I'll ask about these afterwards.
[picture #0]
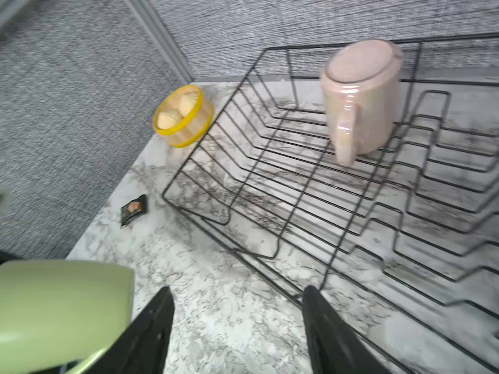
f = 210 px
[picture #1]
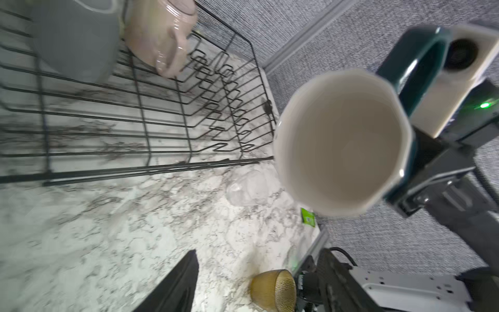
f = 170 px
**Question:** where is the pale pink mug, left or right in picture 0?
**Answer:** right

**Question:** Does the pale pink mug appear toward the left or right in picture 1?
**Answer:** left

